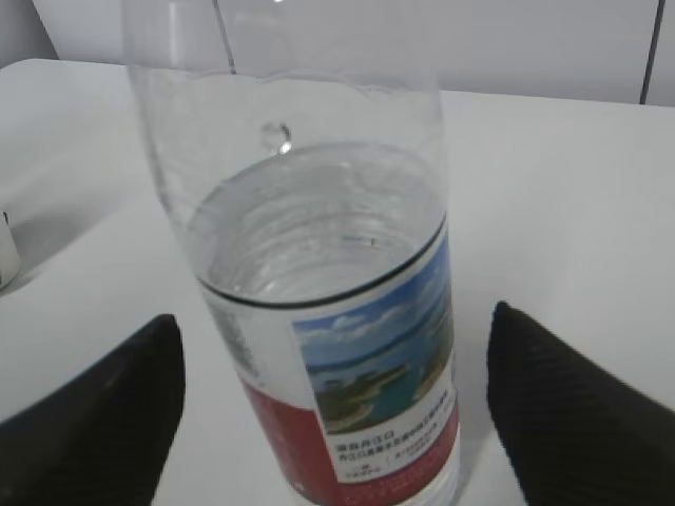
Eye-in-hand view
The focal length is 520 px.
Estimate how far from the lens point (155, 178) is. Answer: Looks like 42.7 cm.
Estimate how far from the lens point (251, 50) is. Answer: Looks like 55.6 cm.
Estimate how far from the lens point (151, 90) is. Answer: Looks like 59.5 cm.
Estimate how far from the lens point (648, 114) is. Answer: Looks like 37.6 cm.
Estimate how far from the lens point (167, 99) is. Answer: Looks like 56.4 cm.
